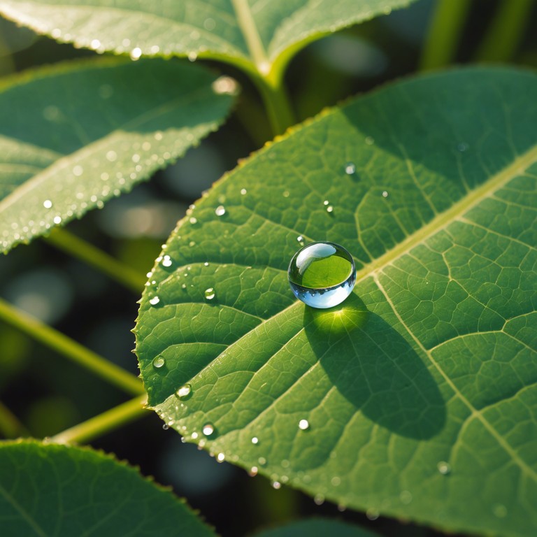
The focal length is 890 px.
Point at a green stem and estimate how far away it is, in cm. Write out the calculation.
Position in the image: (96, 259)
Edges: (51, 233), (142, 286)
Span in pixels = sqrt((142 - 51)**2 + (286 - 233)**2) = 105 px
True span ~ 1.1 cm
Depth = focal length * true span / span in pixels = 890 * 1.1 / 105 = 9.3 cm
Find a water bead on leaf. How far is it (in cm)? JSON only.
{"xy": [321, 274], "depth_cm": 5.5}
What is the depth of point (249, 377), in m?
0.054
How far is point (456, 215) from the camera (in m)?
0.063
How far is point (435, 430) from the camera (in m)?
0.051
